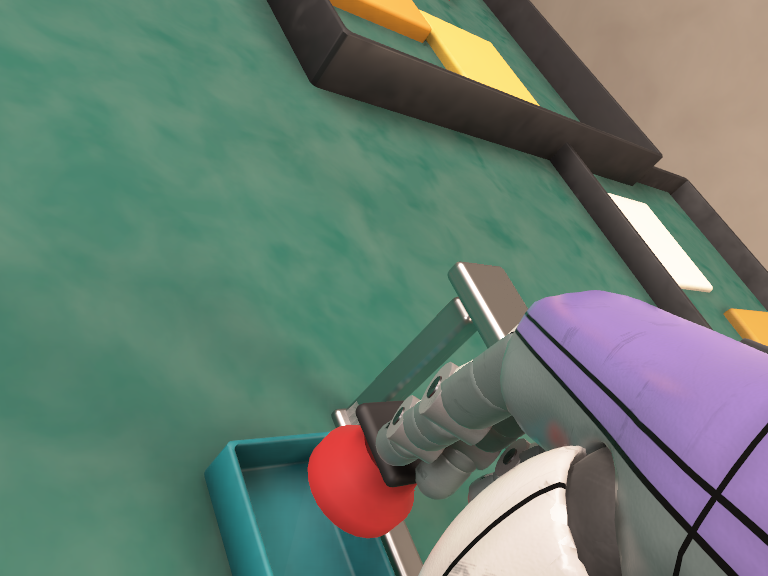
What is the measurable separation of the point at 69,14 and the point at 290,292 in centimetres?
23.4

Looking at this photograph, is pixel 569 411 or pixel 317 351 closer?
pixel 569 411

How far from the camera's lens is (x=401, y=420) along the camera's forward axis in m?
0.196

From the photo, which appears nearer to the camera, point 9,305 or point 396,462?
point 396,462

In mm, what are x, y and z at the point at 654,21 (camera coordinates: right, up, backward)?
(1067, 1051, -2758)

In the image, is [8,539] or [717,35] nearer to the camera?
[8,539]

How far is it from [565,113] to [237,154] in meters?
0.638

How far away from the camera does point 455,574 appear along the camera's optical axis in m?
0.090

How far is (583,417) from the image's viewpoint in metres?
0.096

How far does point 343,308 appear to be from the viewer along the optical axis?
403 mm

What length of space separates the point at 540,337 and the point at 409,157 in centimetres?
47.9

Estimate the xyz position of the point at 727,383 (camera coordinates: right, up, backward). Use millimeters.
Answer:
(37, -10, -76)

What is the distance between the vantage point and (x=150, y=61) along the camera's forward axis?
45.7 cm

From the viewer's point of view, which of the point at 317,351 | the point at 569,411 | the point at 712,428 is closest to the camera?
the point at 712,428

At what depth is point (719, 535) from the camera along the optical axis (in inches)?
2.49

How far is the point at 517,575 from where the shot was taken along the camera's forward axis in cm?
8.4

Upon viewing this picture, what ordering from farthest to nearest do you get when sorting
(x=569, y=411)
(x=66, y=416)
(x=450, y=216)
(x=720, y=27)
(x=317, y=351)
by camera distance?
(x=720, y=27) > (x=450, y=216) > (x=317, y=351) > (x=66, y=416) > (x=569, y=411)

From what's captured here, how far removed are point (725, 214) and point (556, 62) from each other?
70.38 inches

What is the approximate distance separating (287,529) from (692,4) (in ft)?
9.518

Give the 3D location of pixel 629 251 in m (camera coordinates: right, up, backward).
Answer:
(0.249, 0.037, -0.709)

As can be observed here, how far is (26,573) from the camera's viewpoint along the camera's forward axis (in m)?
0.223

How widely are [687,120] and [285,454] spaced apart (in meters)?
2.713

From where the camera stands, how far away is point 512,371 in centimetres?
12.4
